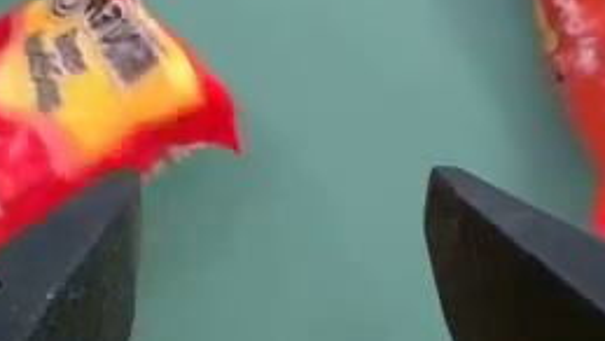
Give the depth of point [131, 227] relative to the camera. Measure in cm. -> around 9.4 cm
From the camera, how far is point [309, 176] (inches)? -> around 9.3 in
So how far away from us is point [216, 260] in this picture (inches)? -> around 8.9 in
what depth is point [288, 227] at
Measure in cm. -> around 22.9 cm
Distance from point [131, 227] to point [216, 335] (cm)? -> around 12.9 cm
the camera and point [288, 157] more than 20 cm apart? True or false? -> true
